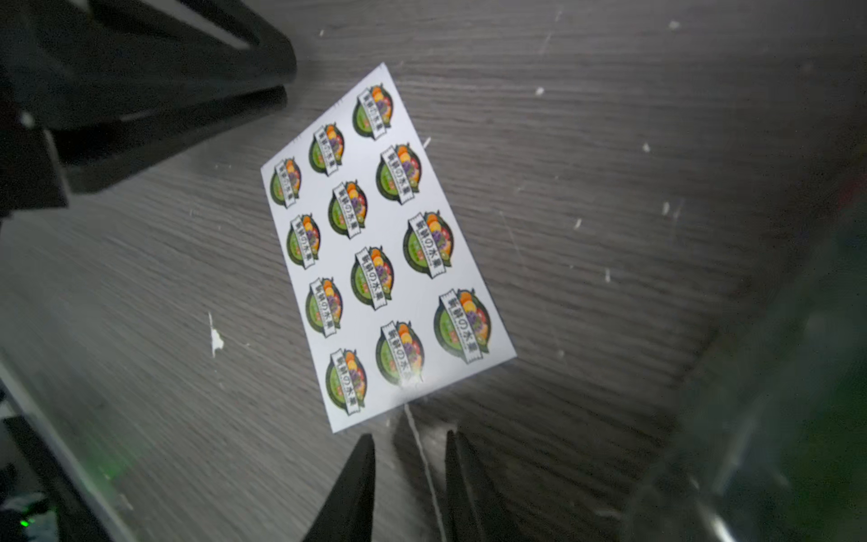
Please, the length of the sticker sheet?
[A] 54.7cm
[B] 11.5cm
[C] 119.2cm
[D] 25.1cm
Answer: [B]
